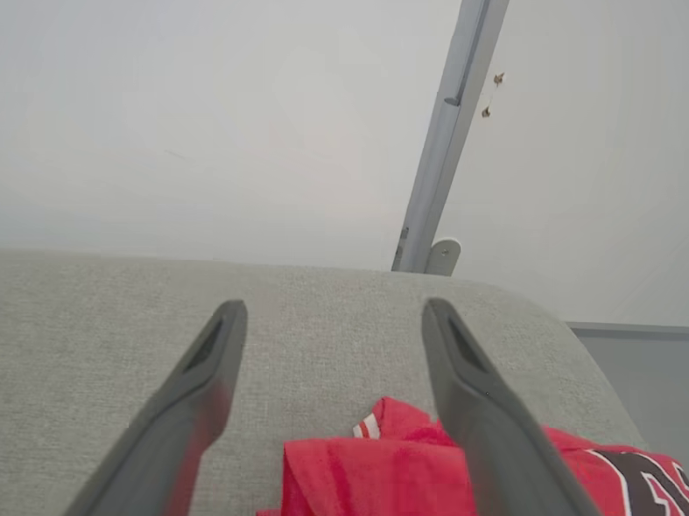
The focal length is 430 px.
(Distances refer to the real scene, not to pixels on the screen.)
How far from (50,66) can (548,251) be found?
2.301 feet

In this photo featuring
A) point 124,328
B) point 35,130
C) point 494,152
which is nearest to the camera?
point 124,328

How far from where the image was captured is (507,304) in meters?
0.422

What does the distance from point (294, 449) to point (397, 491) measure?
0.162 ft

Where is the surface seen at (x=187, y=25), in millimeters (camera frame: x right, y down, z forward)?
(-143, -213, 375)

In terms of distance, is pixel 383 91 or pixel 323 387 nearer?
pixel 323 387

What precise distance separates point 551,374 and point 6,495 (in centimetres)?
36.3

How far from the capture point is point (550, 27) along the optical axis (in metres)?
0.477

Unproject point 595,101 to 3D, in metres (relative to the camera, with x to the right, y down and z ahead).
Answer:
(0.319, -0.200, 0.548)

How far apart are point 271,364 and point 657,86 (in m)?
0.593

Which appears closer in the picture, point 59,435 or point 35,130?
point 59,435

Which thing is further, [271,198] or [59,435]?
[271,198]

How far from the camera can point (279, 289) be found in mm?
366

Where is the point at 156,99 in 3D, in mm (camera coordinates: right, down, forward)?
(-189, -159, 415)

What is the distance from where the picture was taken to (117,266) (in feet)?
1.177

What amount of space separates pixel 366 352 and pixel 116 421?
0.170 metres

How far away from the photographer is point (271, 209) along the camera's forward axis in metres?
0.521

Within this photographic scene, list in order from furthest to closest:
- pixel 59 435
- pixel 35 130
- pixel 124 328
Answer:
pixel 35 130 → pixel 124 328 → pixel 59 435

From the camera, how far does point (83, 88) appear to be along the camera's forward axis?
0.395 meters

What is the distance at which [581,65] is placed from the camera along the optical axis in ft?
1.683

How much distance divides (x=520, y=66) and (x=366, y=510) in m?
0.493

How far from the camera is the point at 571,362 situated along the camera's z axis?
14.58 inches

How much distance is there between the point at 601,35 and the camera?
494 mm
